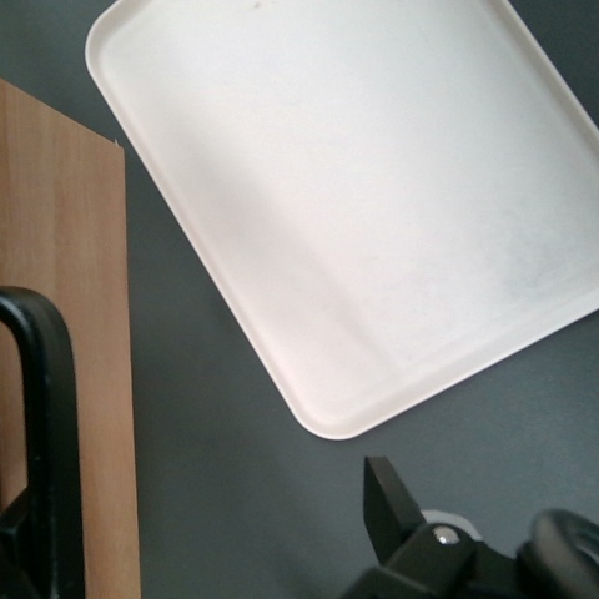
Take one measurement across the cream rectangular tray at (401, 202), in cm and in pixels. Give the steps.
Actual size ≈ 27.1 cm
Opposite edges: (198, 251), (538, 49)
Apparent size = √((538 - 198)² + (251 - 49)²) = 395 px
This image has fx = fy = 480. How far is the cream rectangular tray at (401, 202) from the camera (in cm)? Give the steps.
Distance from the camera = focal length × actual size / apparent size = 480 × 27.1 / 395 = 32.9 cm
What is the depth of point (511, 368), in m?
0.334
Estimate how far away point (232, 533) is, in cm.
39.3
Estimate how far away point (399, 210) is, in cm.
34.3
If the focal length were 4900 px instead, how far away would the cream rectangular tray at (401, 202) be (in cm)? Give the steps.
Distance from the camera = focal length × actual size / apparent size = 4900 × 27.1 / 395 = 336.2 cm
